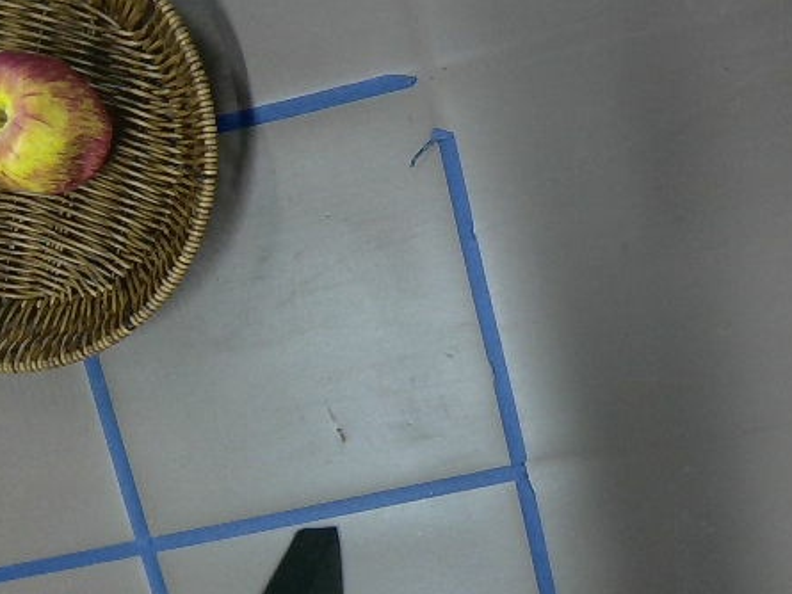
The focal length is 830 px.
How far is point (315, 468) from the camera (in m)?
0.489
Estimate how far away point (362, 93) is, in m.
0.456
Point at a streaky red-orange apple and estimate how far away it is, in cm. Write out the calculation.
Location: (27, 121)
Edge pixels: (26, 52), (26, 191)
Size in the image = 191 − 52 = 139 px
Actual size ≈ 6.9 cm
Distance from the camera = focal length × actual size ÷ size in the image = 830 × 6.9 ÷ 139 = 41.2 cm
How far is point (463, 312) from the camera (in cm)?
47.1
